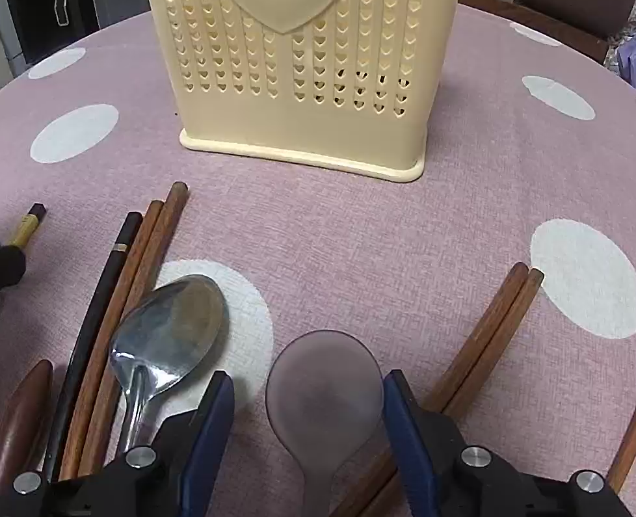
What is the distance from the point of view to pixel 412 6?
0.124 m

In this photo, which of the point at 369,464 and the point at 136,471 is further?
the point at 369,464

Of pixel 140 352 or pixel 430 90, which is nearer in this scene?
pixel 140 352

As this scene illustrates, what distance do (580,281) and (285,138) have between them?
0.514 feet

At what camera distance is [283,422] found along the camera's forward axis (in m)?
0.112

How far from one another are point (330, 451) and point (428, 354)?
1.96 inches

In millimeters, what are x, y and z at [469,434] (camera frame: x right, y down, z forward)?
(50, 57, 115)

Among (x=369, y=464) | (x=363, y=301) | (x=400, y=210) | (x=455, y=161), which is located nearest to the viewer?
(x=369, y=464)

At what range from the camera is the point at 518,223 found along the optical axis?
0.177m

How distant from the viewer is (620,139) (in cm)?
24.5

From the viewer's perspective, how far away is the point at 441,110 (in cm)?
23.9

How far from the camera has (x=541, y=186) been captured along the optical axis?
196 mm

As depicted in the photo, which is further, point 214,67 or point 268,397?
point 214,67

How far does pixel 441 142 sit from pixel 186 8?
0.153 m

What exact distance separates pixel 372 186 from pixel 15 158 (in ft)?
0.789

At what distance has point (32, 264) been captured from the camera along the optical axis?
157 millimetres

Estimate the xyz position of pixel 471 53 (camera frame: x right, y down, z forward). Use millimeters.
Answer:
(142, -191, 316)

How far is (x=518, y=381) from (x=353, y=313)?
0.067 m

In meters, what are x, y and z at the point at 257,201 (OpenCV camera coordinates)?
(-0.027, -0.026, 0.181)

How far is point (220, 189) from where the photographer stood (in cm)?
18.7

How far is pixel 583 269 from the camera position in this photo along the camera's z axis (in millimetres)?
160

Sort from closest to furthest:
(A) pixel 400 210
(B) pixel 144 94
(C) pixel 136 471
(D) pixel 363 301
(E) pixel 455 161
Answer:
(C) pixel 136 471, (D) pixel 363 301, (A) pixel 400 210, (E) pixel 455 161, (B) pixel 144 94
